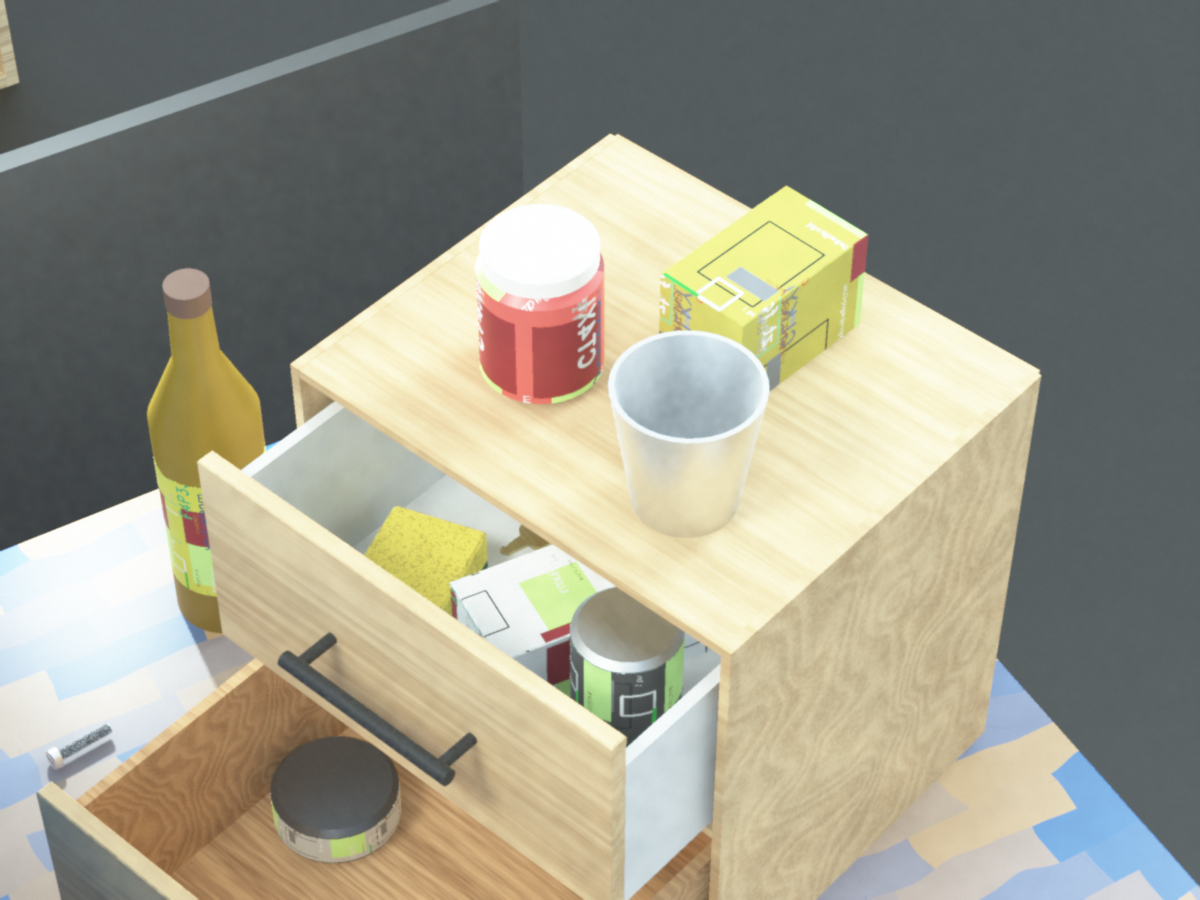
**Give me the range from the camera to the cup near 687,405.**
1.60 m.

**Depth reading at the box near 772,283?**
1.63 m.

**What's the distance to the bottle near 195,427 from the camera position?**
1.84 m.

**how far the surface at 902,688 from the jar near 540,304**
0.36 m.

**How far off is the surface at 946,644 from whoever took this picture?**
1.78 m.

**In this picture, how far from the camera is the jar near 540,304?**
1.60 m.

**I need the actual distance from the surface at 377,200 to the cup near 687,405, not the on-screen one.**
0.84 m.

